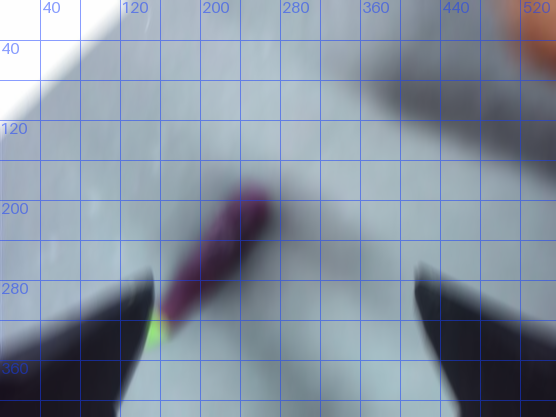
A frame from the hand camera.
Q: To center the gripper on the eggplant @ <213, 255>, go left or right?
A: Left
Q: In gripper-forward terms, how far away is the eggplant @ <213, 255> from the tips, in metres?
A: 0.195 meters
